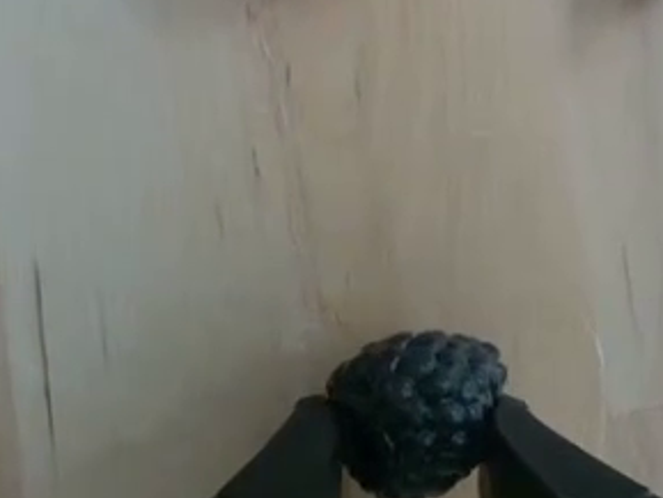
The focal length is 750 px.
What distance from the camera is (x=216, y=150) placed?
0.12 metres

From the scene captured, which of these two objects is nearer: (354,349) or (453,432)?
(453,432)

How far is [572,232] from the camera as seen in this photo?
0.13 meters

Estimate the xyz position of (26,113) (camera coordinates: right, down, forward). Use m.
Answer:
(-0.048, -0.021, 0.122)

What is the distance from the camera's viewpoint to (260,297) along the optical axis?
12.2 centimetres

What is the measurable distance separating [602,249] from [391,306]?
3.9cm

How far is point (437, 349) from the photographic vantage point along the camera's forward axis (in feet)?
0.35

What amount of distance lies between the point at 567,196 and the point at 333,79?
4.5 centimetres

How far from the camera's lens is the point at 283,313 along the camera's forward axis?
0.12 metres

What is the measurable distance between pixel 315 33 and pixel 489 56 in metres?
0.03

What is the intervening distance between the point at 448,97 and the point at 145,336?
0.213ft

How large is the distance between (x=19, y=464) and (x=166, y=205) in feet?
0.15

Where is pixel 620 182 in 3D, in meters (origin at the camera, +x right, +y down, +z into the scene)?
(0.051, -0.012, 0.132)

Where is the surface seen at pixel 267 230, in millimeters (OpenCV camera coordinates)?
(-10, -3, 124)

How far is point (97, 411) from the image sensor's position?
0.12m

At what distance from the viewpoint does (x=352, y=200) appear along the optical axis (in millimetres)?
126

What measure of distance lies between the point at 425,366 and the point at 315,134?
46 mm

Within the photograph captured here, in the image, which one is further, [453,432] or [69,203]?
[69,203]

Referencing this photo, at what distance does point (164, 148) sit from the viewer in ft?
0.41

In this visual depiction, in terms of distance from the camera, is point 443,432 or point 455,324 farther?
point 455,324

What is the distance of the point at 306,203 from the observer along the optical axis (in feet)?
0.41
